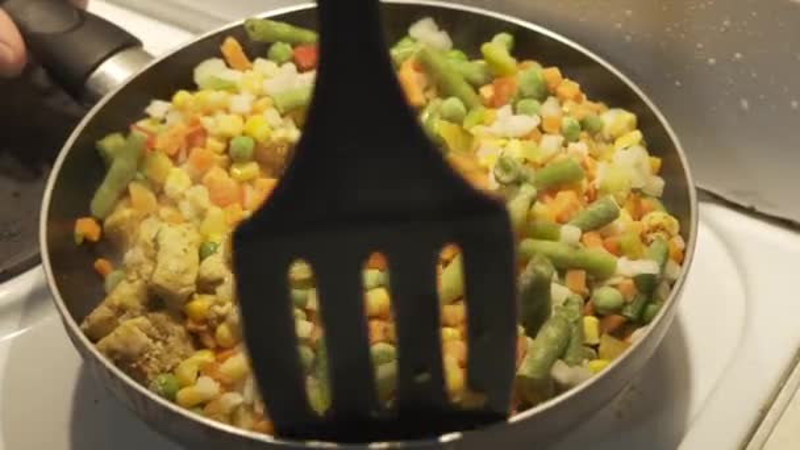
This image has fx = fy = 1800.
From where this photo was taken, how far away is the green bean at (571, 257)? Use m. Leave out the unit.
0.672

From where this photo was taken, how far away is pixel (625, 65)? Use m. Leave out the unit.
0.759

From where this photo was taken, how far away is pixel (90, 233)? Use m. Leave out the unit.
0.715

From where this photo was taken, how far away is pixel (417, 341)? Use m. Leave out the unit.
0.566

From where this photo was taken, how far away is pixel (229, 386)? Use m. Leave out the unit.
0.652

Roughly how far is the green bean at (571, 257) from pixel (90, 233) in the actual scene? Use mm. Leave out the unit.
192

